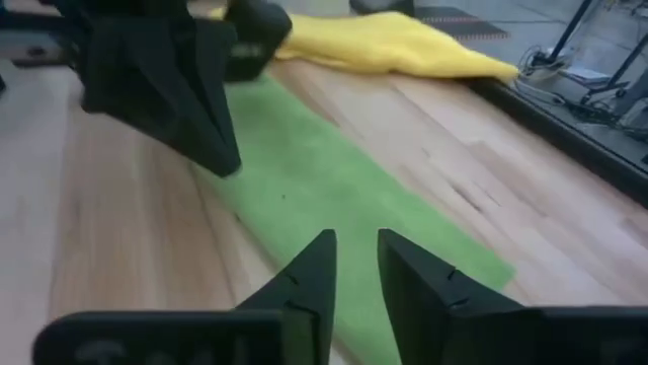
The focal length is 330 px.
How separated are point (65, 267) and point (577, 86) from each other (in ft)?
10.905

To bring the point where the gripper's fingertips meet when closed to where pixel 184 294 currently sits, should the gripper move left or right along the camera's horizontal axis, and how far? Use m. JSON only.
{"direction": "left", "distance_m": 0.081}

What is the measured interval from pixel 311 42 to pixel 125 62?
262 mm

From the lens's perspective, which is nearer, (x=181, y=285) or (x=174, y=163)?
(x=181, y=285)

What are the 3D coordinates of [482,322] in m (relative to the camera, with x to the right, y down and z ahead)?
(0.025, 0.022, 0.051)

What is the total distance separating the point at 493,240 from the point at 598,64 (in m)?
3.502

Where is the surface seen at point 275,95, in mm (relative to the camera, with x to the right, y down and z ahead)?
(-47, -83, 309)

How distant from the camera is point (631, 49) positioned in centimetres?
266.0

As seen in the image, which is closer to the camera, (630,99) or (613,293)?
(613,293)

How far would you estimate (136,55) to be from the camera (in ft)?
0.466

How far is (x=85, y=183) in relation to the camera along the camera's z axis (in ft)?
0.671

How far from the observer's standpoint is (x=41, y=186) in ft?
0.649

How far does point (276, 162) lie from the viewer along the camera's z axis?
24.4 cm

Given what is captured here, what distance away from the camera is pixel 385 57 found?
376mm

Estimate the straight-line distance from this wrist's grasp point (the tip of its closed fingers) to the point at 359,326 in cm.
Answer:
7.3

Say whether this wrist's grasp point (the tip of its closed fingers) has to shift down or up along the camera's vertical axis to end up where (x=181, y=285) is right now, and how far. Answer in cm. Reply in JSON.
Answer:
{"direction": "down", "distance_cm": 3.3}

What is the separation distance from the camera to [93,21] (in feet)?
0.443

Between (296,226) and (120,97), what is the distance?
0.116 m

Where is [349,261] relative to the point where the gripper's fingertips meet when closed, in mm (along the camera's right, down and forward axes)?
(3, 26, 80)

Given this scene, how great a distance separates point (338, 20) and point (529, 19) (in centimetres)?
462.6

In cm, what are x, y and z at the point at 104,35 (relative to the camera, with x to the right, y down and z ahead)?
(-9.2, -6.1, 13.4)

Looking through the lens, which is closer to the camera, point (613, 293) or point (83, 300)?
point (83, 300)

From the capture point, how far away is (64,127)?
0.240 metres

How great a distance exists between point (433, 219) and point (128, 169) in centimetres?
20.9

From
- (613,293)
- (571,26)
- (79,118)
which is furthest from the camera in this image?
(571,26)

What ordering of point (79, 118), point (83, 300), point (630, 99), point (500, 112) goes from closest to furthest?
1. point (83, 300)
2. point (79, 118)
3. point (500, 112)
4. point (630, 99)

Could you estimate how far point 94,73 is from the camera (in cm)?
14.6
